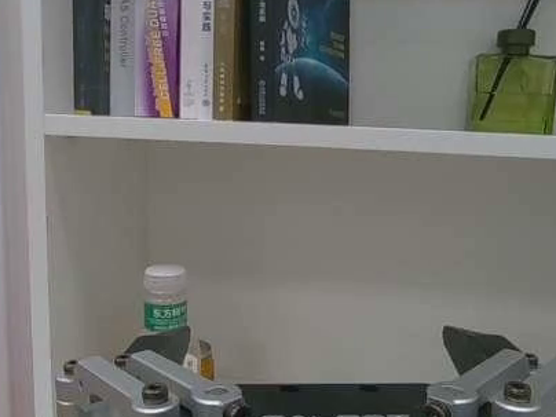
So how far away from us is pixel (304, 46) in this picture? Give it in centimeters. Pixel (304, 46) sits about 52.7 cm away.
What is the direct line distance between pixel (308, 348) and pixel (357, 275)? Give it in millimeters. About 115 mm, straight-line.
